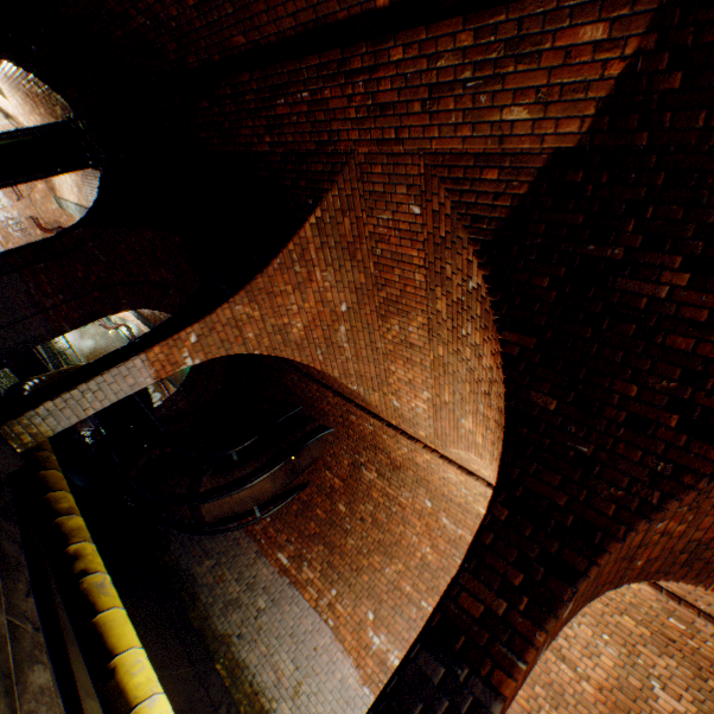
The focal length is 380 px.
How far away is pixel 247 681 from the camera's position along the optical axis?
6142mm

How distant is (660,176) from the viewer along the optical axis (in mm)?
2295

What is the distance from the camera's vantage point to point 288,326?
18.8ft

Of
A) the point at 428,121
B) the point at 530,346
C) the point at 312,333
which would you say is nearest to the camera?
the point at 530,346

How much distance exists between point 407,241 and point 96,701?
601cm

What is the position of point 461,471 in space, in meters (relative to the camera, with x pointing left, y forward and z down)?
(-1.52, 5.48, 1.66)

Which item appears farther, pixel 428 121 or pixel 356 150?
pixel 356 150

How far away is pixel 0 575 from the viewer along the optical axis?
3.00 m

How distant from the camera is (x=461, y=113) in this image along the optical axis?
9.44 ft

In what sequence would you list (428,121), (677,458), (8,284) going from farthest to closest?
(8,284), (428,121), (677,458)

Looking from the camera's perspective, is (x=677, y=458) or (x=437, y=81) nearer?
(x=677, y=458)

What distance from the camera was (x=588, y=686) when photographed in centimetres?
492

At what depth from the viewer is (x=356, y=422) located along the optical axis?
719 centimetres

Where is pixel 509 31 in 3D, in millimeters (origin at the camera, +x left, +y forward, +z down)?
(-976, 2406, -2082)

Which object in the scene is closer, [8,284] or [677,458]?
[677,458]

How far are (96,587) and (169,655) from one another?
318cm

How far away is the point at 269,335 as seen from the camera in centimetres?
577

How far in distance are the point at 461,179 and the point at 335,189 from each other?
167cm

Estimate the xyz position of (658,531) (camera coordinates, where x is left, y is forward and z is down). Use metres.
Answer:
(-1.83, 2.27, 1.06)

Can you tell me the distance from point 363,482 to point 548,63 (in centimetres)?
697

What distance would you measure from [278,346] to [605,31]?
4912 mm

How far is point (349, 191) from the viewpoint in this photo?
4.29 metres

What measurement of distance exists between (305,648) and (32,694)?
4.90 m
